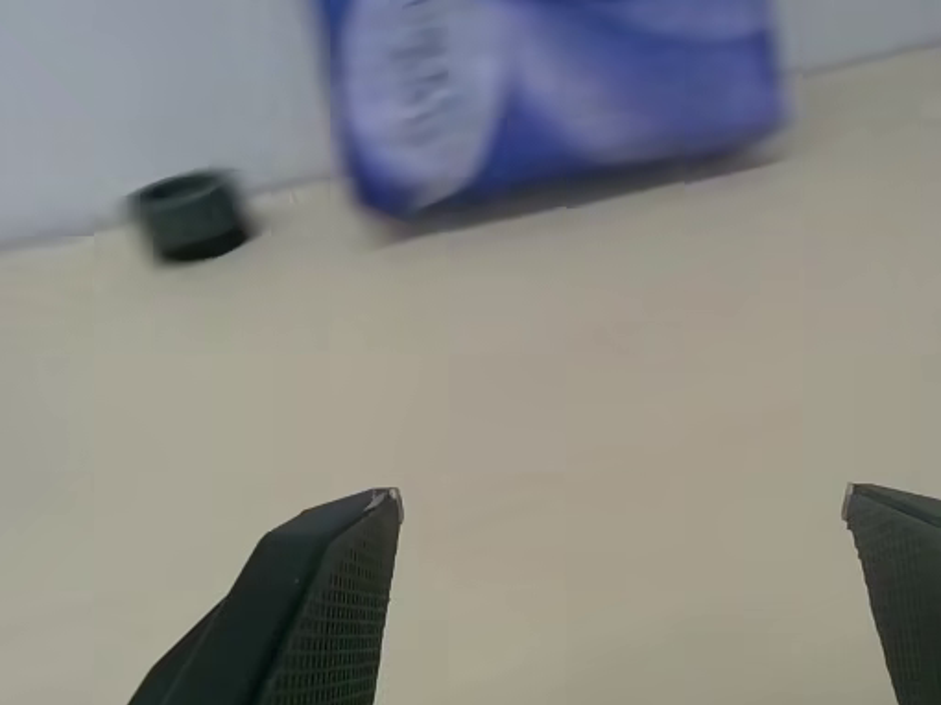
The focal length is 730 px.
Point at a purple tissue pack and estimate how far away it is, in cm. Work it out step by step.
Position in the image: (548, 83)
Endpoints: (331, 108), (783, 108)
Apparent size = 783 - 331 = 452 px
True size: about 25.1 cm
Depth = focal length * true size / apparent size = 730 * 25.1 / 452 = 40.5 cm
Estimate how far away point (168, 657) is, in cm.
6.6
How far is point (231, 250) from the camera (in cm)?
44.2
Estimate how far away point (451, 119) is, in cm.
38.7
